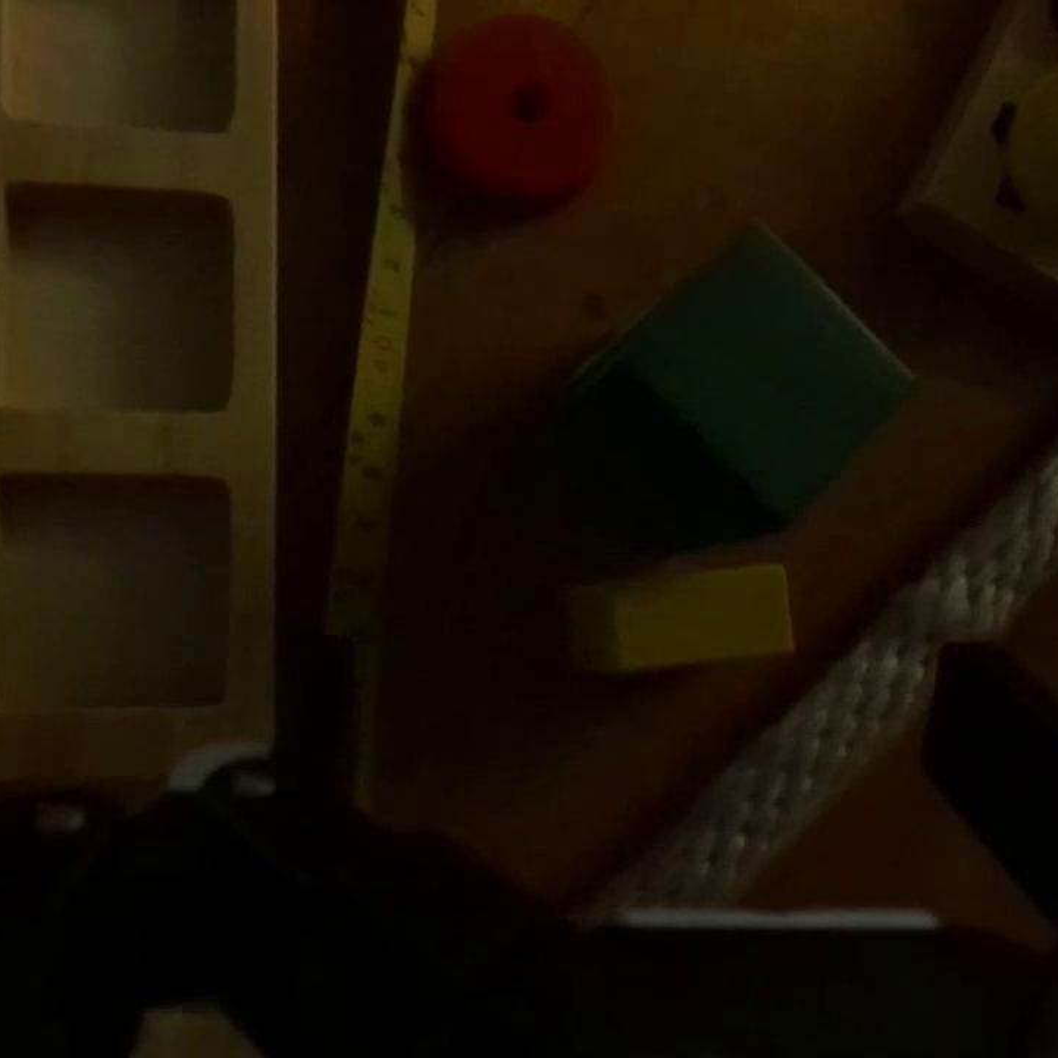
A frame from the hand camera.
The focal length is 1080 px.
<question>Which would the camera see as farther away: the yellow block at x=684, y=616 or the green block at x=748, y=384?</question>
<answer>It's the yellow block.</answer>
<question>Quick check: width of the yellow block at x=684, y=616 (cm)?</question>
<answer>The yellow block at x=684, y=616: about 1.6 cm.</answer>
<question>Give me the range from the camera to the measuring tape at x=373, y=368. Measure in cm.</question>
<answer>Its depth is about 20.2 cm.</answer>
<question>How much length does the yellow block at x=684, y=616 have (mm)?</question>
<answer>close to 39 mm</answer>
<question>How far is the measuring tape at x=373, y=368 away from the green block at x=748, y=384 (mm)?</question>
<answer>Roughly 76 mm in a straight line.</answer>
